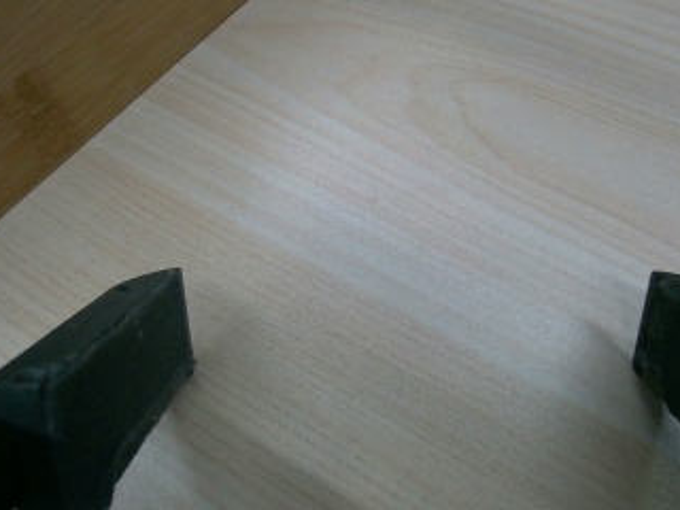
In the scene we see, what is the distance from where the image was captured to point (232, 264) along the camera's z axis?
0.357ft

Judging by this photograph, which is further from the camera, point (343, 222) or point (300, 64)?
point (300, 64)

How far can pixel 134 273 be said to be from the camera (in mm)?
109

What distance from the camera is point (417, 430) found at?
90 mm

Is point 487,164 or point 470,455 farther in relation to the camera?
point 487,164

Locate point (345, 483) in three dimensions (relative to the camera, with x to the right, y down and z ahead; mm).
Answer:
(1, 43, 86)

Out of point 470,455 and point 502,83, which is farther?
point 502,83

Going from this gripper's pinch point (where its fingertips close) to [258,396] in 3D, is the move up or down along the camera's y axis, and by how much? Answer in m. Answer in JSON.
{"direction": "down", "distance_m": 0.022}

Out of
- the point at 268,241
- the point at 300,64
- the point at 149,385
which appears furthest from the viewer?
the point at 300,64

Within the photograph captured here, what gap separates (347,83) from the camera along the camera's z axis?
0.439 feet

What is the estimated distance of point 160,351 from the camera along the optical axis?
74 mm

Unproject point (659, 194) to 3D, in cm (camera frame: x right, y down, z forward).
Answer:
(8.1, -1.5, 11.1)

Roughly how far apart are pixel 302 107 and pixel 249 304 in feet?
0.196

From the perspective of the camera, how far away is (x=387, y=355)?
9.7 cm

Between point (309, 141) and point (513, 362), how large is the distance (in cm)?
7.6

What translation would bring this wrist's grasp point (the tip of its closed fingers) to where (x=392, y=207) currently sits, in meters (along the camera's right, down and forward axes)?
(-0.003, -0.018, 0.002)

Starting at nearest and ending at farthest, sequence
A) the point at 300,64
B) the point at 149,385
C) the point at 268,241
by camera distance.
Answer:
the point at 149,385 < the point at 268,241 < the point at 300,64

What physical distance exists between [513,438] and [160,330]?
0.068 m

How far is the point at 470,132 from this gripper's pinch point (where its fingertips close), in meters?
0.046

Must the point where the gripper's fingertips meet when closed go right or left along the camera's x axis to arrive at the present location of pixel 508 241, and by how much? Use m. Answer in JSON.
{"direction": "right", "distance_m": 0.024}

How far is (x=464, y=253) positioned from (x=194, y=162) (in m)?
0.073

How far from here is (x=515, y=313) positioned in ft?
0.326

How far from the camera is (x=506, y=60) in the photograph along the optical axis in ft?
0.444

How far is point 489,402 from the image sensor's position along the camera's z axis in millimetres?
91

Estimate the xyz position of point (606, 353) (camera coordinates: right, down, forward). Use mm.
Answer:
(57, 21, 94)

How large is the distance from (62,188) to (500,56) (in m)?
0.127

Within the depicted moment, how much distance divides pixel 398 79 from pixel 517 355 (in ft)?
0.278
